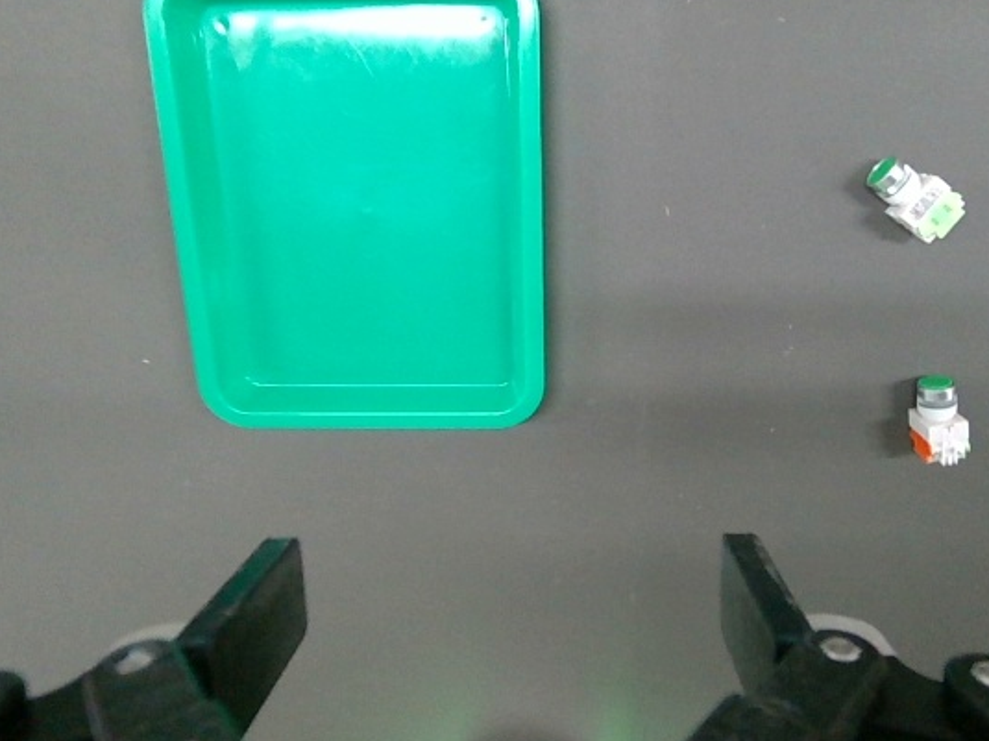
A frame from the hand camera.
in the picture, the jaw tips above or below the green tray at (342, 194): below
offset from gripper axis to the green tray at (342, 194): left 0.151 metres / up 0.117 metres
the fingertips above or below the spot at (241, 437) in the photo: below
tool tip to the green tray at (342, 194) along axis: 0.377 metres
